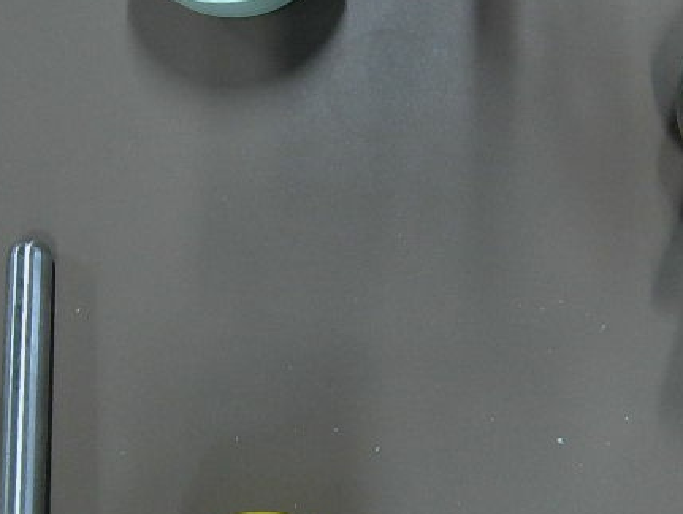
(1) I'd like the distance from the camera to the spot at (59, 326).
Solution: The depth is 41.8 centimeters.
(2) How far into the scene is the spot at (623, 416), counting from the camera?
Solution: Close to 39.5 centimeters.
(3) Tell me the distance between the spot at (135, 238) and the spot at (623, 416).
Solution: I get 28.8 centimeters.
